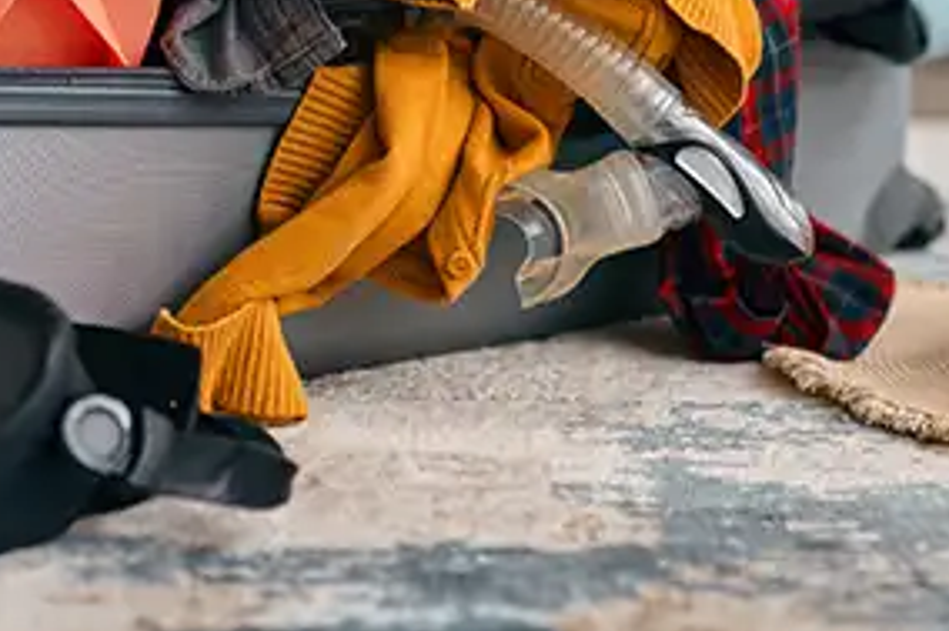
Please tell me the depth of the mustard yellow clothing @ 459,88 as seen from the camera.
Around 1.6 m
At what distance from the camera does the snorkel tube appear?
Around 1.6 m
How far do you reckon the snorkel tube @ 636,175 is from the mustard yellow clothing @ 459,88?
Around 0.1 m
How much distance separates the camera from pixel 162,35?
Around 1.6 m
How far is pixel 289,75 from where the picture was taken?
Around 1.6 m
